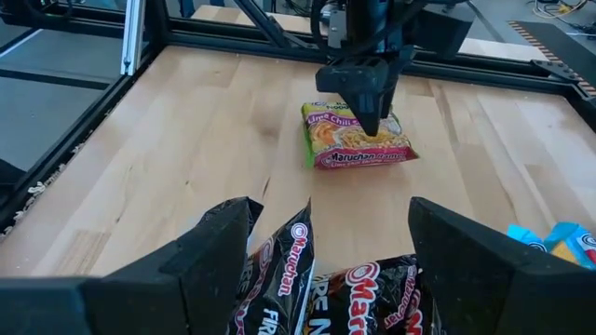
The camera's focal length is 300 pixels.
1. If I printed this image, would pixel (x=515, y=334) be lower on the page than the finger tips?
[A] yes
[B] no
[A]
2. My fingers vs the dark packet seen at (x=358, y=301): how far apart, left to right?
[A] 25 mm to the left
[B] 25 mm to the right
[B]
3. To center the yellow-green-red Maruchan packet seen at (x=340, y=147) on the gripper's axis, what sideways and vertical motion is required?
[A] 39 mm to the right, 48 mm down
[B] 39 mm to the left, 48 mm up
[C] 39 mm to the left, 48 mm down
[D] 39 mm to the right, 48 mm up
[A]
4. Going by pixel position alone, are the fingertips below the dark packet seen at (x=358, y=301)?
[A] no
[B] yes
[A]
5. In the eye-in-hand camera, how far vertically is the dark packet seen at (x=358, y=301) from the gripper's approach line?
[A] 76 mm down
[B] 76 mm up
[A]
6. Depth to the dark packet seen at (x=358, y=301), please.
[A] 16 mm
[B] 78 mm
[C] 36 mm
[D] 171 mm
[D]
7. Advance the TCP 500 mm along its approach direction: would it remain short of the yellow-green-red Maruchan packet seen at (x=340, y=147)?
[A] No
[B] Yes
[A]
